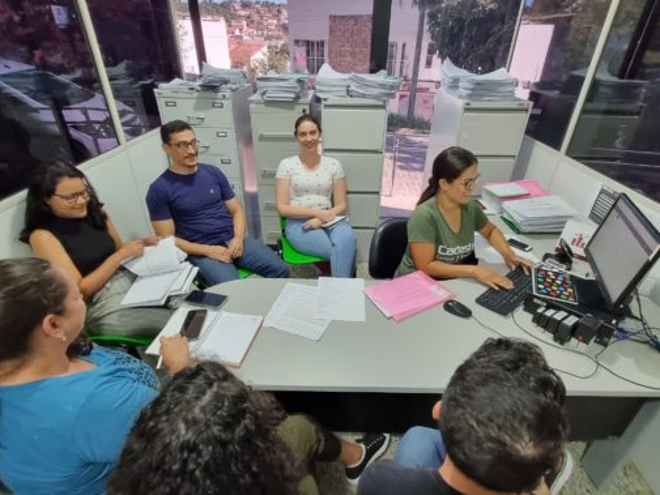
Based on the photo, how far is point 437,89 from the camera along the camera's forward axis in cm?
306

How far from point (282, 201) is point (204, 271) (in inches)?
28.2

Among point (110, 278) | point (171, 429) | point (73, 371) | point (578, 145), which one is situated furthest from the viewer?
point (578, 145)

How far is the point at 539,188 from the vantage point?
7.55 feet

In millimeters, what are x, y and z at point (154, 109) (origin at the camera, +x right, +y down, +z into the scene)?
(-1326, -1047, 2808)

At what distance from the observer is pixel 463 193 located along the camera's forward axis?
166 cm

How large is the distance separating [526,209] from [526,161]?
0.92 meters

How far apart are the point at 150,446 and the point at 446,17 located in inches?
131

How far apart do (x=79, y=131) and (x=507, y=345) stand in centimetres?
240

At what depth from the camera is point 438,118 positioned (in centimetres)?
298

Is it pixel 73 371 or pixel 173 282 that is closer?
pixel 73 371

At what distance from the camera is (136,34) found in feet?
8.54

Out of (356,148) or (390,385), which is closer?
(390,385)

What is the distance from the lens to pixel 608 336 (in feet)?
4.03

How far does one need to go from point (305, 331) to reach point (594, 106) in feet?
7.11

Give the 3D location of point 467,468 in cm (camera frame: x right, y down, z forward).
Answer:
(26, 42, 66)

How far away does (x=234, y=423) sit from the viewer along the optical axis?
616 millimetres

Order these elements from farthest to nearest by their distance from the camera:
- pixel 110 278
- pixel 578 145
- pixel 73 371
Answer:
pixel 578 145
pixel 110 278
pixel 73 371

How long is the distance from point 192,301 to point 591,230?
194cm

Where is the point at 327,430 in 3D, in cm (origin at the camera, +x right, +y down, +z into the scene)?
(-1, 73, 141)

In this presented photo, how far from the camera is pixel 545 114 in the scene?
2.56m

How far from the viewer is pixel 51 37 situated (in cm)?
191

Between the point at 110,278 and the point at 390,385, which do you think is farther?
the point at 110,278
